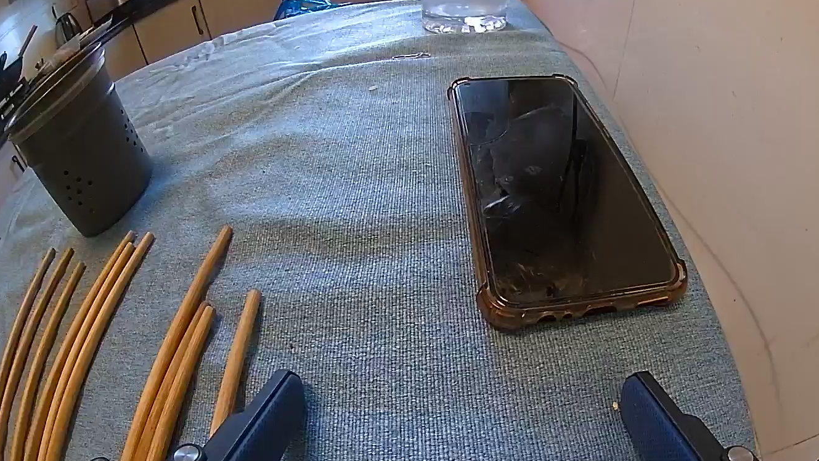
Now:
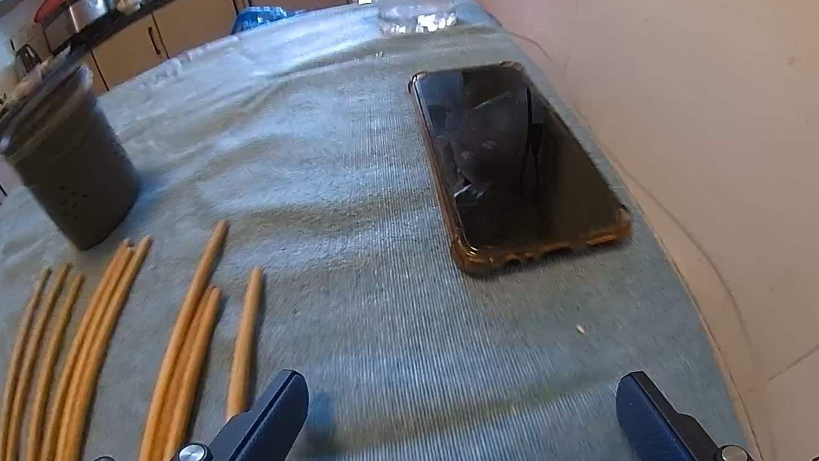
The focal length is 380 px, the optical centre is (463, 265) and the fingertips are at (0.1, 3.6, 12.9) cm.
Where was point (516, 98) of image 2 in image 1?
[562, 111]
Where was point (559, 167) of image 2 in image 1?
[600, 187]
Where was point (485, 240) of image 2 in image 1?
[518, 286]
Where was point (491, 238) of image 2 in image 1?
[524, 285]
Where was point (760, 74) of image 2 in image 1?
out of view
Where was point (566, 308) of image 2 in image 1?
[602, 378]
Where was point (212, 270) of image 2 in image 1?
[209, 282]
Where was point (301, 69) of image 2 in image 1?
[334, 63]
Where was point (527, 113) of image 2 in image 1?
[571, 127]
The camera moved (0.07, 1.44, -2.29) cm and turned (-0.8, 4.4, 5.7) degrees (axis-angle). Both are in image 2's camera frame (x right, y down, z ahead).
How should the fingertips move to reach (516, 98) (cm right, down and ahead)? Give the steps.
In image 1: (562, 111)
Lens distortion: small
Without the rotation = (562, 111) rotated by (0.8, -4.4, -5.7) degrees = (516, 100)
Disparity in y = 100 - 98 = 2 px, too small to triangulate
Depth ≈ 20.6 cm
Right of the camera ≈ 3.1 cm
Down from the camera ≈ -9.8 cm
Offset = (right, down, depth) - fingertips = (3.1, -9.8, 20.6) - (0.1, 3.6, 12.9) = (3.0, -13.4, 7.7) cm
Is that point where the fingertips would close? no
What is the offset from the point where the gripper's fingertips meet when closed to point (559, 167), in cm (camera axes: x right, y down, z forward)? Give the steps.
In image 1: (600, 187)
Lens distortion: small
Without the rotation = (600, 187) rotated by (0.8, -4.4, -5.7) degrees = (560, 172)
Disparity in y = 172 - 167 = 5 px, too small to triangulate
Depth ≈ 17.0 cm
Right of the camera ≈ 4.5 cm
Down from the camera ≈ -4.6 cm
Offset = (right, down, depth) - fingertips = (4.5, -4.6, 17.0) - (0.1, 3.6, 12.9) = (4.4, -8.2, 4.1) cm
Is that point where the fingertips would close? no
